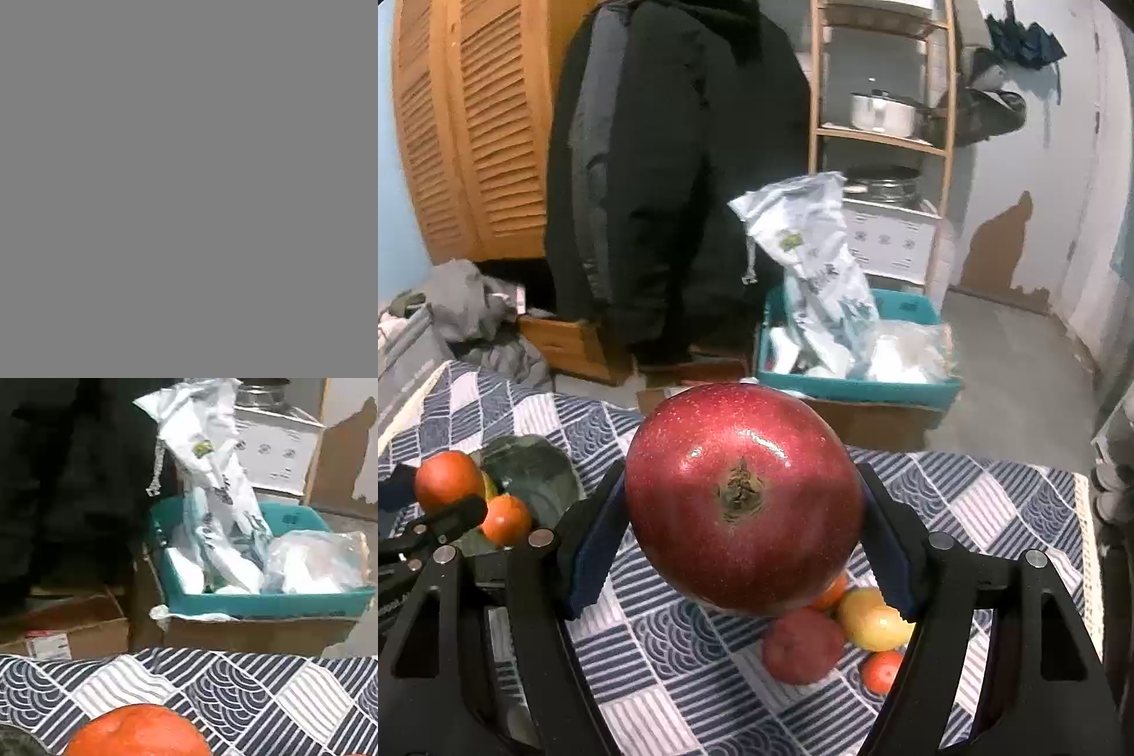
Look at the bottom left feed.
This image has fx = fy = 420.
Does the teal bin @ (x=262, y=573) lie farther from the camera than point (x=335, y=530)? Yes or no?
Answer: no
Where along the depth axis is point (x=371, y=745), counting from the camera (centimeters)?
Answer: Roughly 40.0 cm from the viewpoint.
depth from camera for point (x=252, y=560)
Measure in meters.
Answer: 0.678 m from the camera.
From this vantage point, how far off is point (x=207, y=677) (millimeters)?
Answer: Point (x=207, y=677) sits about 414 mm away.
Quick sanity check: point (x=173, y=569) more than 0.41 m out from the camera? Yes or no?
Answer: yes
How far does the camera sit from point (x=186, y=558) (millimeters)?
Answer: Approximately 687 mm.
